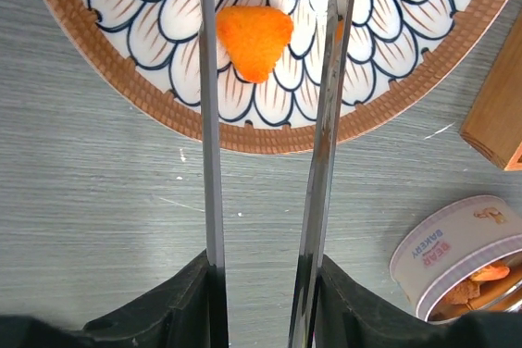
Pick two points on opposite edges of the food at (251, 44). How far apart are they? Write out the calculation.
Actual span ≈ 3.0 cm
Edge pixels: (222, 44), (287, 44)
Span in the image = 287 − 222 = 65 px
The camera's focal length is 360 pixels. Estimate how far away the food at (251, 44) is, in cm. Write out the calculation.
Distance from the camera = focal length × actual span / span in the image = 360 × 3.0 / 65 = 16.6 cm
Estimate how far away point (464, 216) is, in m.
0.325
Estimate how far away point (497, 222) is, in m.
0.315
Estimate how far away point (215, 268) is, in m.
0.122
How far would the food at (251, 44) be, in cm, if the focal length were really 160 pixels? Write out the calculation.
Distance from the camera = focal length × actual span / span in the image = 160 × 3.0 / 65 = 7.4 cm
